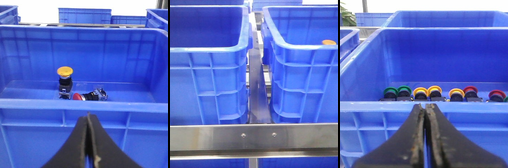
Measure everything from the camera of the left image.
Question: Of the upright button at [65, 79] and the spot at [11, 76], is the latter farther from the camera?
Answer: Yes

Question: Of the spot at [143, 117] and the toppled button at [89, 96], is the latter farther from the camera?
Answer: Yes

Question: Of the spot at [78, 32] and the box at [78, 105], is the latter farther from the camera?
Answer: No

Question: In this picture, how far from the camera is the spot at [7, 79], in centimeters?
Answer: About 50.0 centimeters.

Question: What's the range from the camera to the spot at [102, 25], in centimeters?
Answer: About 113.4 centimeters.

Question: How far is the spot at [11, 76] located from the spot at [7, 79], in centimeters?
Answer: The distance is about 1.7 centimeters.

